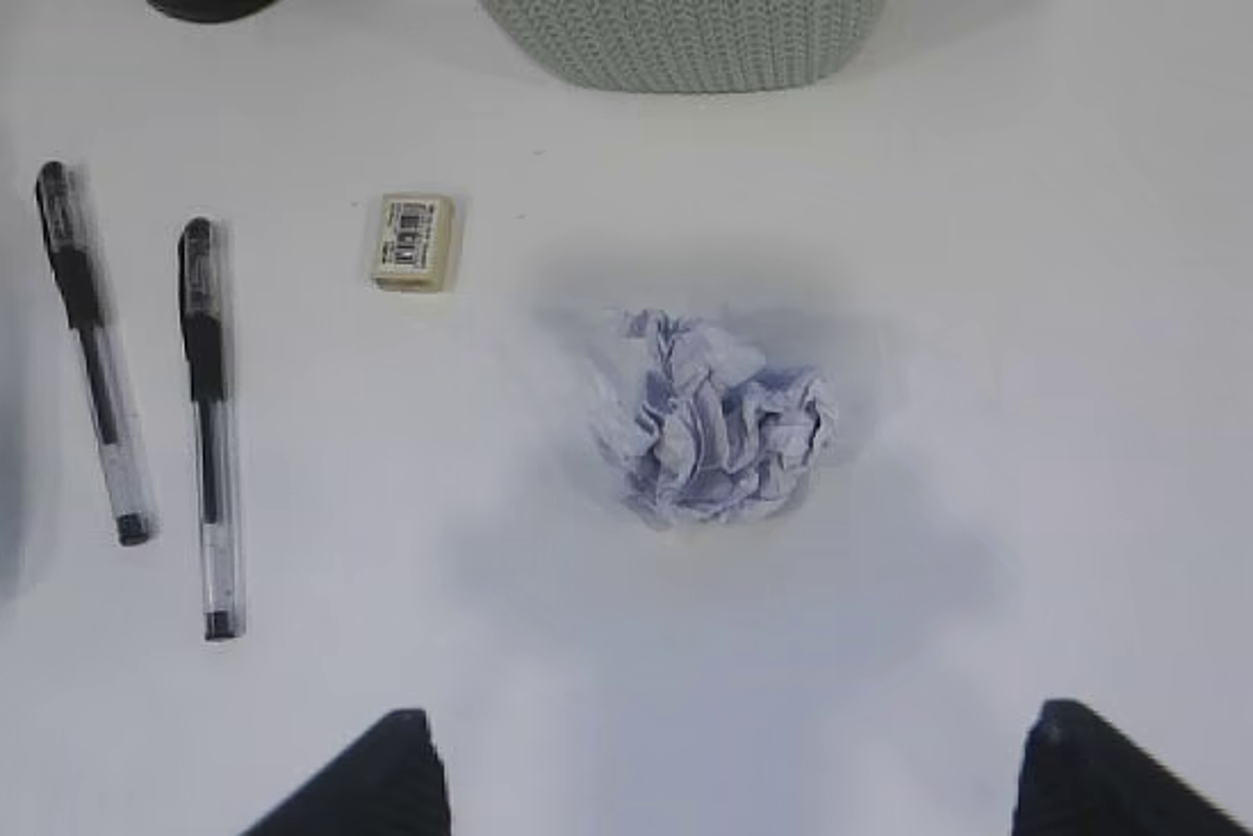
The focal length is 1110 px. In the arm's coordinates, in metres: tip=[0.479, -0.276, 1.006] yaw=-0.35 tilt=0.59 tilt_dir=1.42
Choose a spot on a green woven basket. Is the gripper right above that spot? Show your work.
Green woven basket: at (686, 46)
Where the gripper would land: (807, 694)
Offset right in the image ≈ -0.033 m
Offset up in the image ≈ 0.202 m
Image right, in the arm's axes = (cos(yaw), sin(yaw)) = (cos(-0.35), sin(-0.35)) = (0.939, -0.343)
Image up, in the arm's axes = (-sin(yaw), cos(yaw)) = (0.343, 0.939)
Move = offset right · image right + offset up · image up = -0.033 · (0.939, -0.343) + 0.202 · (0.343, 0.939) = (0.038, 0.201) m
New position = tip + move = (0.479, -0.276) + (0.038, 0.201) = (0.517, -0.075) m
Length of the move = √(0.038² + 0.201²) = 0.205 m
Lined up (within 0.02 m)? 0.205 ≥ 0.02, so no
